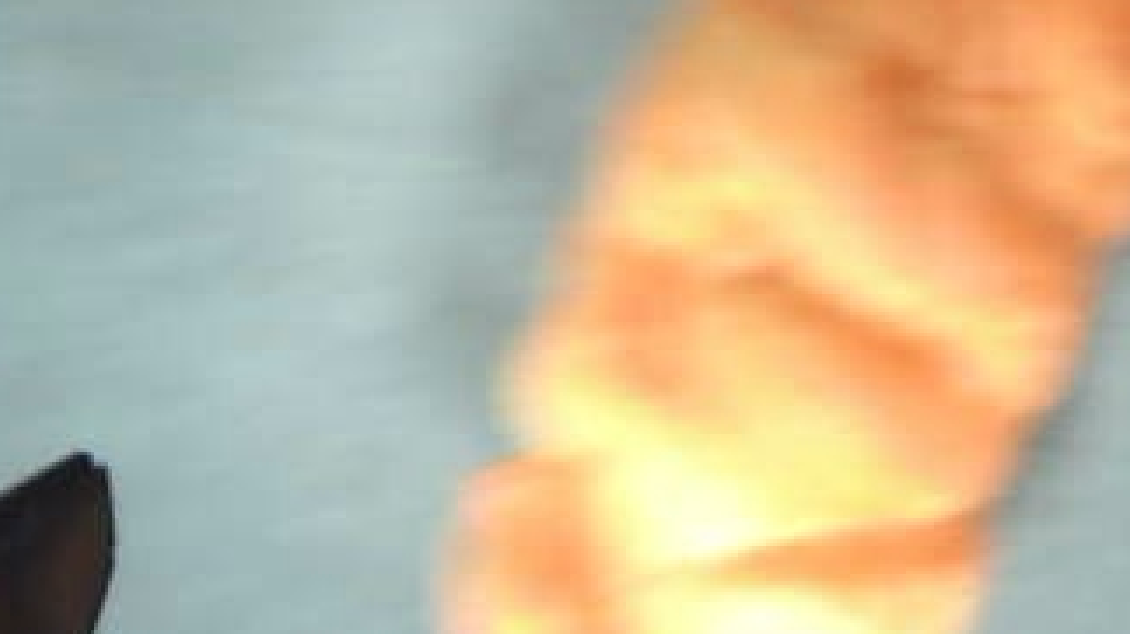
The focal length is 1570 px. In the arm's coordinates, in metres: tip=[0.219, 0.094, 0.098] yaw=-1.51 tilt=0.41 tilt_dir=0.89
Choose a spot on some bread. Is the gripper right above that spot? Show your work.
Bread: at (816, 317)
Going straight down, the gripper lands at: (770, 387)
Error right in the image: about 0.003 m
Error up in the image: about 0.007 m
Image right, in the arm's axes = (cos(yaw), sin(yaw)) = (cos(-1.51), sin(-1.51)) = (0.061, -0.998)
Image up, in the arm's axes = (-sin(yaw), cos(yaw)) = (0.998, 0.061)
Move = error right * image right + error up * image up = 0.003 * (0.061, -0.998) + 0.007 * (0.998, 0.061) = (0.007, -0.003) m
Goal = tip + move = (0.219, 0.094) + (0.007, -0.003) = (0.226, 0.091) m
Length of the move = sqrt(0.007^2 + (-0.003)^2) = 0.008 m
Lined up (within 0.02 m)? 0.008 < 0.02, so yes
